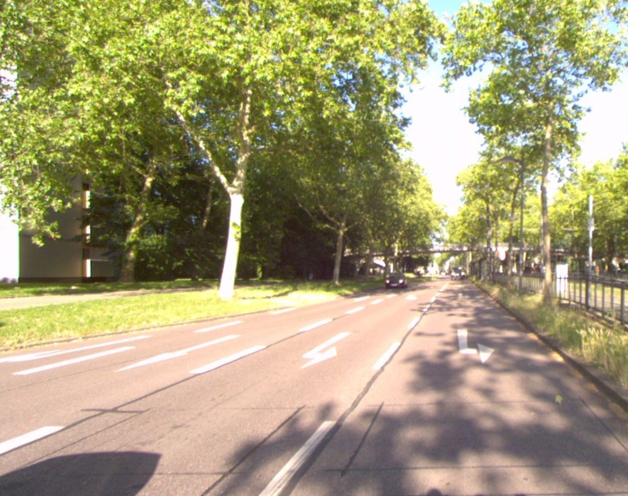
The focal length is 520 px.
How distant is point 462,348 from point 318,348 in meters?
3.36

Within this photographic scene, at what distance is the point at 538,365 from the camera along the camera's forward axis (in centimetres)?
810

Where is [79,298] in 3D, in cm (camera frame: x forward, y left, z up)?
(2376, 887, -211)

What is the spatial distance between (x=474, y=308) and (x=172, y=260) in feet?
81.7

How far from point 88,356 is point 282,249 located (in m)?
43.1

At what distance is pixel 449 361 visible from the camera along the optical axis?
9.14 metres

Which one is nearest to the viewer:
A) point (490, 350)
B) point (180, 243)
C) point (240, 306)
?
point (490, 350)

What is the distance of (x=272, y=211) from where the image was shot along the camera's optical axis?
48487 millimetres

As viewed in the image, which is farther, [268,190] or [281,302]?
[268,190]

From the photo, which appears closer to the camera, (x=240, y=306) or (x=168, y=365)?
(x=168, y=365)

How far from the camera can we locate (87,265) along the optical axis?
47637 mm

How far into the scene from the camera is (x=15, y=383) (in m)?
10.0

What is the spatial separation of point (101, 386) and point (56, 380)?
43.2 inches

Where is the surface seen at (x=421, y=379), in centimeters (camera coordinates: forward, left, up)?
(782, -167, -203)

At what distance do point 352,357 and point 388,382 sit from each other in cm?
270

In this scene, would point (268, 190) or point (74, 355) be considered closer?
point (74, 355)

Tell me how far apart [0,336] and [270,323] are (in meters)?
7.20

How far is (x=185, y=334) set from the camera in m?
16.2

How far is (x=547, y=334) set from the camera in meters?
10.3

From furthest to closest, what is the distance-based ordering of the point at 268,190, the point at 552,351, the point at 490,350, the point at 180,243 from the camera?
the point at 268,190, the point at 180,243, the point at 490,350, the point at 552,351

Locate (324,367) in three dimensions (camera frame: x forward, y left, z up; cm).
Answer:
(951, -26, -215)

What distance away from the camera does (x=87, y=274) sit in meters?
47.6

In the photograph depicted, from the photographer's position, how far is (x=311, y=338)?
45.5 ft
